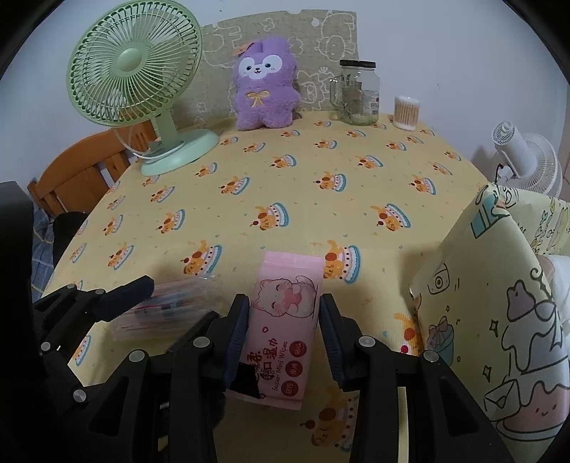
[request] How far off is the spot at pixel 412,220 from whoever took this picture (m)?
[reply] 0.185 meters.
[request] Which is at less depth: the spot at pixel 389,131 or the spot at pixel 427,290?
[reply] The spot at pixel 427,290.
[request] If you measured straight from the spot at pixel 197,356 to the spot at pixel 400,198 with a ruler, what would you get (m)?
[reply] 0.229 meters.
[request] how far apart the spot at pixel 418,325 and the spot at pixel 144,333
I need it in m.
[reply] 0.202 meters.
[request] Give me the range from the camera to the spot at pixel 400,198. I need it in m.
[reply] 0.208 meters.
